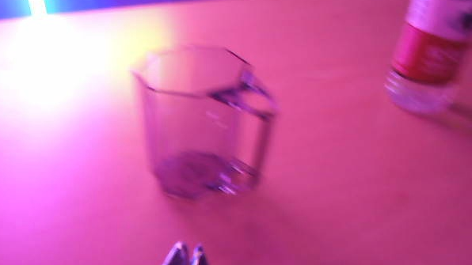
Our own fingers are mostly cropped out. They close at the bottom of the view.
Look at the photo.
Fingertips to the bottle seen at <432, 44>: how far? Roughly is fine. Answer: around 348 millimeters
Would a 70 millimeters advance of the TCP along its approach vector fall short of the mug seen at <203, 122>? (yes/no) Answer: yes
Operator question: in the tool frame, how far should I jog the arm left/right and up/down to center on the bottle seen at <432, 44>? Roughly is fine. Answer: right by 207 millimeters and down by 30 millimeters
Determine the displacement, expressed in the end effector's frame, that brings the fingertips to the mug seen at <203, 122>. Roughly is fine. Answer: left by 7 millimeters, down by 40 millimeters and forward by 142 millimeters
